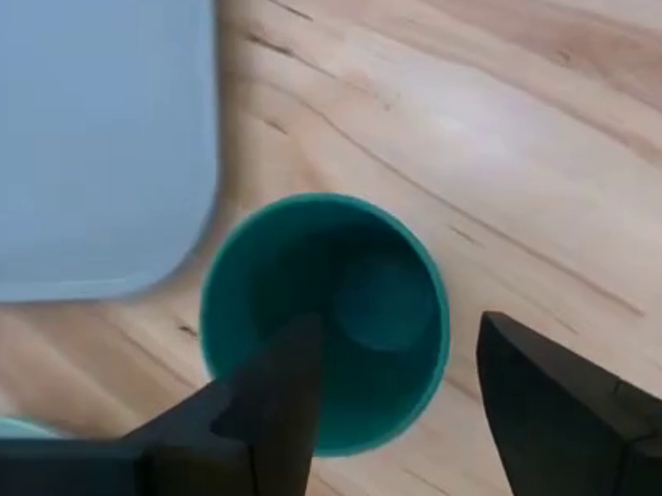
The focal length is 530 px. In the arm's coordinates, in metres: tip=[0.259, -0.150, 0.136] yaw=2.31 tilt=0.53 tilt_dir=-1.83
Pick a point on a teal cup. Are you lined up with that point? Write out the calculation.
Teal cup: pixel (322, 258)
Spot straight below the gripper: (436, 323)
Error right in the image ≈ -0.061 m
Error up in the image ≈ 0.023 m
Image right, in the arm's axes = (cos(yaw), sin(yaw)) = (cos(2.31), sin(2.31)) = (-0.674, 0.739)
Image up, in the arm's axes = (-sin(yaw), cos(yaw)) = (-0.739, -0.674)
Move = error right × image right + error up × image up = -0.061 × (-0.674, 0.739) + 0.023 × (-0.739, -0.674) = (0.024, -0.061) m
Goal = tip + move = (0.259, -0.150) + (0.024, -0.061) = (0.283, -0.211) m
Distance to move = √(0.024² + (-0.061)²) = 0.066 m
Lined up (within 0.02 m)? 0.066 ≥ 0.02, so no
